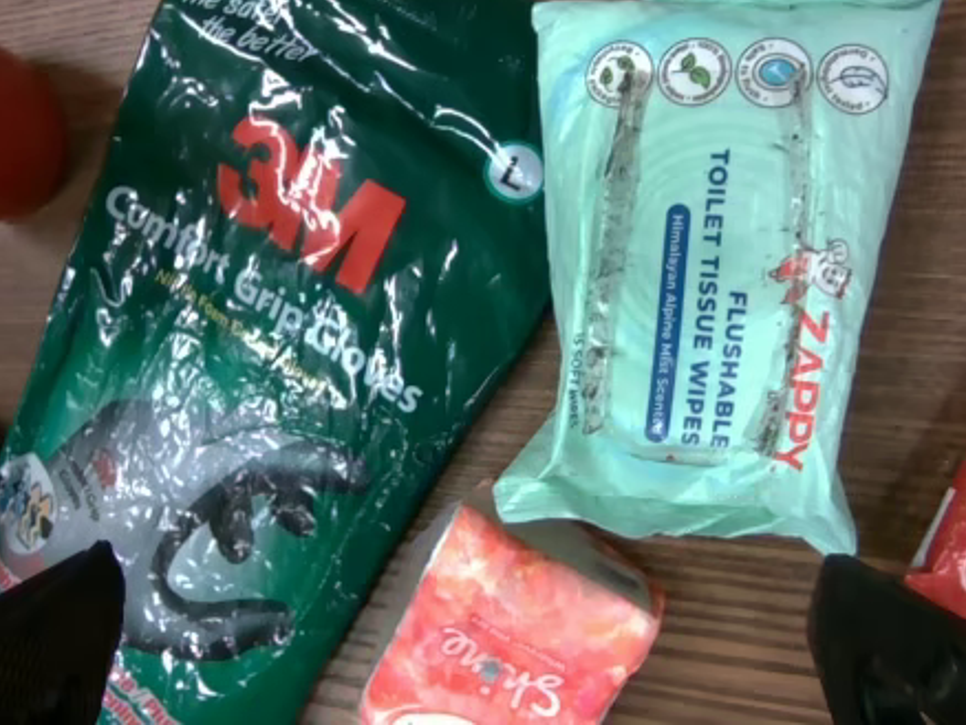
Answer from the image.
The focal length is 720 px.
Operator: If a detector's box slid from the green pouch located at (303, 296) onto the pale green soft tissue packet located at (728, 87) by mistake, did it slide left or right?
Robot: Right
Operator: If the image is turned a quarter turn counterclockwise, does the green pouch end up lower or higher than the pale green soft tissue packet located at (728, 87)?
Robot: Lower
